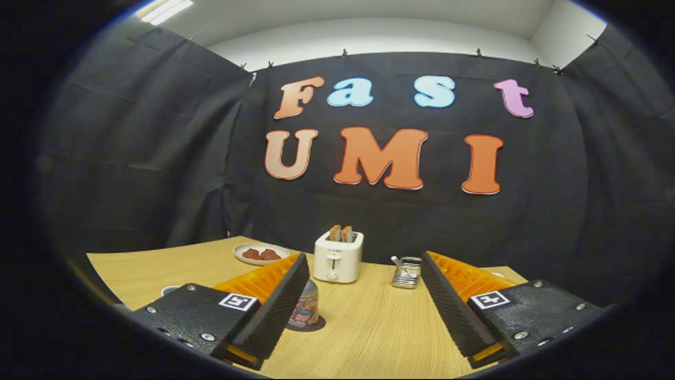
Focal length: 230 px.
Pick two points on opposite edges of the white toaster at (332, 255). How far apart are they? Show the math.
Physical size ≈ 14.2 cm
Edges: (313, 254), (361, 258)
Size in pixels = sqrt((361 - 313)^2 + (258 - 254)^2) = 48 px
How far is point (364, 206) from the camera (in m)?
0.965
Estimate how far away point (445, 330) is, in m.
0.360
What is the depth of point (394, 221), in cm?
92.5
